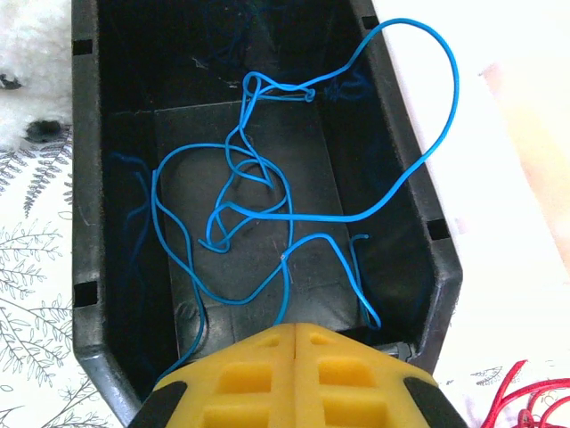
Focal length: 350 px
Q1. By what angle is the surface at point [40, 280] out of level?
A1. 0 degrees.

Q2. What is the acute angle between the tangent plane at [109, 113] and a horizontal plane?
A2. 90 degrees.

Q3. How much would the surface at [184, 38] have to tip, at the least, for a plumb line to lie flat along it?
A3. 1 degree.

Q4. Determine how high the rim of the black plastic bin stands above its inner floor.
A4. 8 centimetres.

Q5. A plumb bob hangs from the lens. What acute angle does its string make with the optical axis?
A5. 17 degrees.

